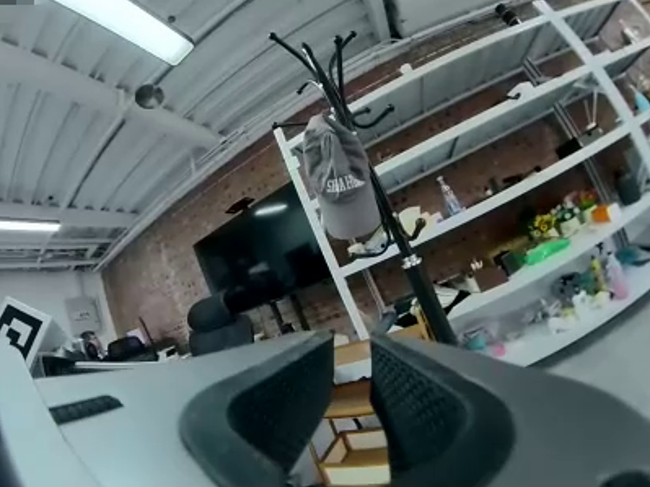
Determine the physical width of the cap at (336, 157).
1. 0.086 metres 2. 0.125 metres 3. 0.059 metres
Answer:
2.
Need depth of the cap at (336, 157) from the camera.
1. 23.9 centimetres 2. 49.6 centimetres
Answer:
2.
